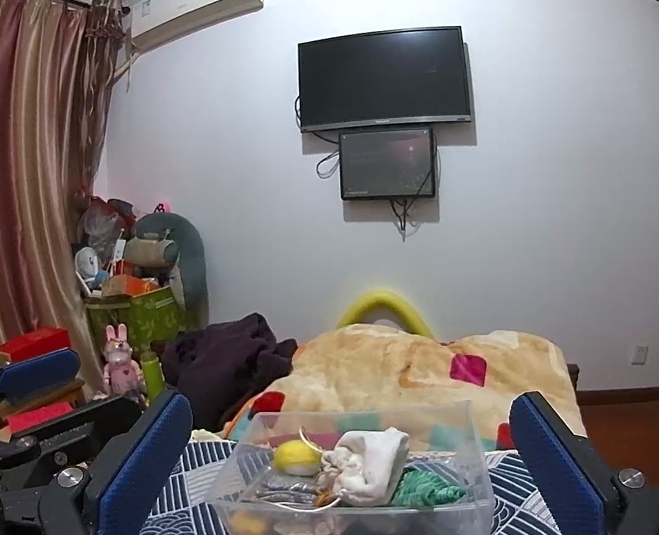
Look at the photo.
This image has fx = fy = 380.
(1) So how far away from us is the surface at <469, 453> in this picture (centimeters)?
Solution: 37 cm
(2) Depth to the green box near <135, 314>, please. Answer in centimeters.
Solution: 155 cm
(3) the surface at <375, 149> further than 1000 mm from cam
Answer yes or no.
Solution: yes
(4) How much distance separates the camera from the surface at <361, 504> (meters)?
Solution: 0.27 m
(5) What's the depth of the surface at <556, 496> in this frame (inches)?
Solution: 3 in
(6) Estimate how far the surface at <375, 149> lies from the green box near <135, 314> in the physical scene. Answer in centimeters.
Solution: 125 cm
